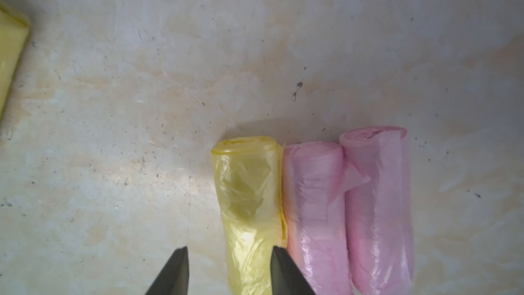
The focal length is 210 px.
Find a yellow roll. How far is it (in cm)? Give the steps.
Pixel: (248, 216)
Endpoints: (222, 222), (284, 218)
Size in the image = sqrt((284 - 222)**2 + (222 - 218)**2) = 62 px
Actual size ~ 3.8 cm
Depth = focal length * actual size / size in the image = 210 * 3.8 / 62 = 12.9 cm
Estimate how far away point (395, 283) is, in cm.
13.0
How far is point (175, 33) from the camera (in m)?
0.127
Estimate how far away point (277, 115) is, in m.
0.136
